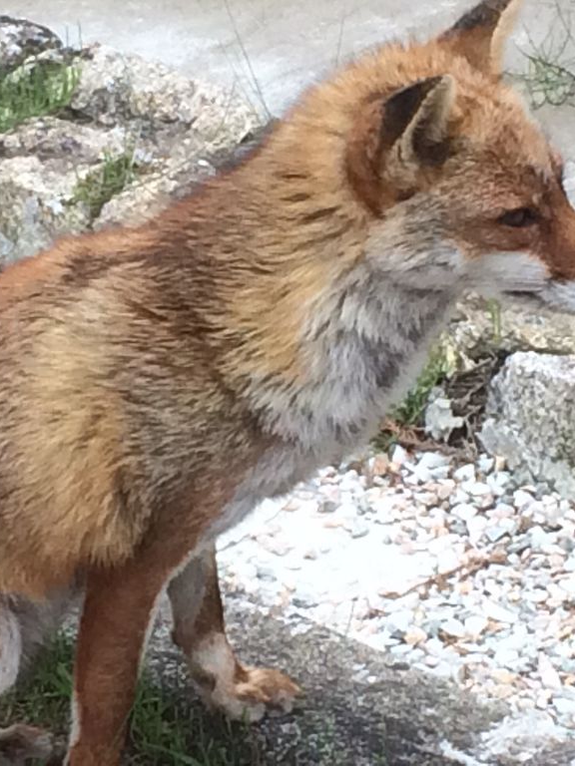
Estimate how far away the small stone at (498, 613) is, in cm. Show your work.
Endpoints: (482, 604), (518, 621)
Actual size ≈ 10.3 cm
Apparent size = √((518 − 482)² + (621 − 604)²) = 40 px
Focal length ≈ 1650 px
Depth = focal length × actual size / apparent size = 1650 × 10.3 / 40 = 424.9 cm
